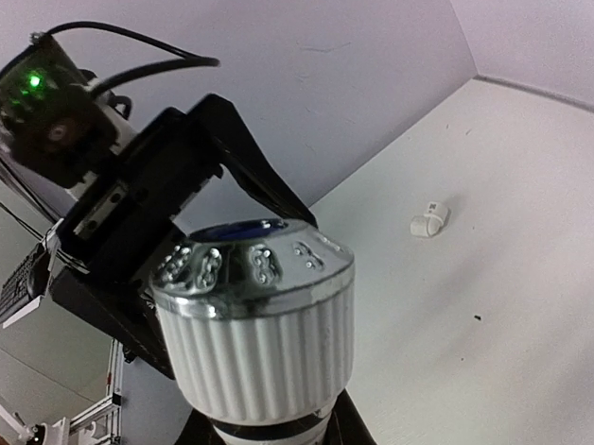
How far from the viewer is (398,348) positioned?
1.375 feet

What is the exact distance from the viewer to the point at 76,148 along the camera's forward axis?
10.4 centimetres

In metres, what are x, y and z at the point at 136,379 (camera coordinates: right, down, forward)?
(-0.394, 0.389, 0.674)

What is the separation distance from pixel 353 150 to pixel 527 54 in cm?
49.7

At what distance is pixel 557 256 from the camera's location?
0.35 metres

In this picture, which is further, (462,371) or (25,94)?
(462,371)

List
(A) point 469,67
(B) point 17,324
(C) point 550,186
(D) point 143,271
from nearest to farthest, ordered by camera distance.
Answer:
(D) point 143,271 → (C) point 550,186 → (A) point 469,67 → (B) point 17,324

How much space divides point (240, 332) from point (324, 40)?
2.318 ft

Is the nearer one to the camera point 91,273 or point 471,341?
point 91,273

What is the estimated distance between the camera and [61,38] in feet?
1.47

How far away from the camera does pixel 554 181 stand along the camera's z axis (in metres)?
0.42

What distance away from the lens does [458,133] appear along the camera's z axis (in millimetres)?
633

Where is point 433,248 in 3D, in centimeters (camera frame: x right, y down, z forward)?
(22.1, 4.1, 49.5)

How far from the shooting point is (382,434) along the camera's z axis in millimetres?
346

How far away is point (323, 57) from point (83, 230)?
0.63 meters

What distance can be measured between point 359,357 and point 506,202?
340 millimetres

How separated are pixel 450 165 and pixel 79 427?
115.2cm

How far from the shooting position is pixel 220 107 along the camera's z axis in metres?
0.16

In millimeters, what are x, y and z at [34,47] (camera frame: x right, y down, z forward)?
(-89, -60, 74)

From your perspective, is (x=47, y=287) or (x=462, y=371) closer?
(x=462, y=371)

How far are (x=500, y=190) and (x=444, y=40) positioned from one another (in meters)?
0.47

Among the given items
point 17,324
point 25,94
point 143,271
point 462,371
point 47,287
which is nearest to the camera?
point 25,94

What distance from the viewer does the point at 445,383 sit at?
347 mm
